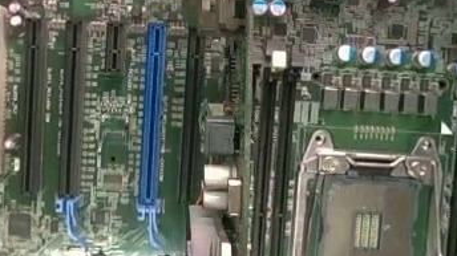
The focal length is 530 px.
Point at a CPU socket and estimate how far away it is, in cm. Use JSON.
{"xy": [367, 254], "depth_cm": 27.5}
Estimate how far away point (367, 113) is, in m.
0.27
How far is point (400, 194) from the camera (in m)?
0.27
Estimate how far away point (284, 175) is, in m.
0.27
